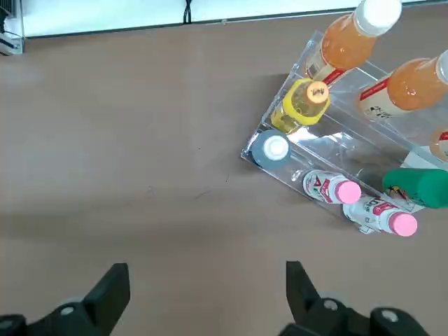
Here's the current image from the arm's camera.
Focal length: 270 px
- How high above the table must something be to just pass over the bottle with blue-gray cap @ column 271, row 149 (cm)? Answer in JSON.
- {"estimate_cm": 22}
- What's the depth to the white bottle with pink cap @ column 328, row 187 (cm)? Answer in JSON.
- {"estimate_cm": 49}
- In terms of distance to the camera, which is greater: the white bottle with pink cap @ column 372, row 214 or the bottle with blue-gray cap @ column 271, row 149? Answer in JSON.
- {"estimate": "white bottle with pink cap"}
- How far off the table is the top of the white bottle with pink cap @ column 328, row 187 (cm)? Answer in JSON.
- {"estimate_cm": 20}
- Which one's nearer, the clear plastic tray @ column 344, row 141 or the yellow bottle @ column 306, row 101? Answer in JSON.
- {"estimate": "yellow bottle"}
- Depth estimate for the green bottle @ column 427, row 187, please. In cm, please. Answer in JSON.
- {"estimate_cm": 43}
